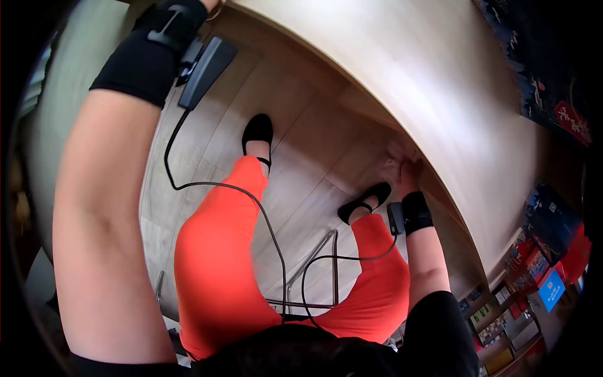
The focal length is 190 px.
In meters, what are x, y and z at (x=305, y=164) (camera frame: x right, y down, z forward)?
(0.005, -0.098, 0.655)

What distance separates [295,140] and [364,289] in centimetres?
48.6

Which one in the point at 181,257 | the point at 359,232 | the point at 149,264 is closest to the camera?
the point at 181,257

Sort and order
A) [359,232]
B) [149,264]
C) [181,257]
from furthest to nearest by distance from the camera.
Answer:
[149,264]
[359,232]
[181,257]

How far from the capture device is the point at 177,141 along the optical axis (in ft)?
1.748

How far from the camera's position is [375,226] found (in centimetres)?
55.4

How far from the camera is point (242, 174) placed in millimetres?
407

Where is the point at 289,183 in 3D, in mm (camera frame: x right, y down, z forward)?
(-49, -33, 675)

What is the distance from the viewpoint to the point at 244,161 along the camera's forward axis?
441 millimetres

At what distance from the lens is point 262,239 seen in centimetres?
80.9

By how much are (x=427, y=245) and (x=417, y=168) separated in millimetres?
206

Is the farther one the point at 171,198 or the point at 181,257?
the point at 171,198

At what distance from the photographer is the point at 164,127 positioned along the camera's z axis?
1.627 feet

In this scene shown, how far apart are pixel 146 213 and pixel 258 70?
0.757 m

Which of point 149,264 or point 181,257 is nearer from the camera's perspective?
point 181,257

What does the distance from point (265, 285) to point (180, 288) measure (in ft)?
2.781

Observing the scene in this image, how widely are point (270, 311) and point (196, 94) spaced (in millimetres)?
350

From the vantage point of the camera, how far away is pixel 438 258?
0.292 meters

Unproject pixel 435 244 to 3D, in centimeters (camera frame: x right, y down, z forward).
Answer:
(26.4, 10.4, 30.8)

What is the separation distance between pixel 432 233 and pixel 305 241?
1.896 ft

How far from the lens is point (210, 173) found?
62.1 cm

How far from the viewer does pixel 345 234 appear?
87.3cm
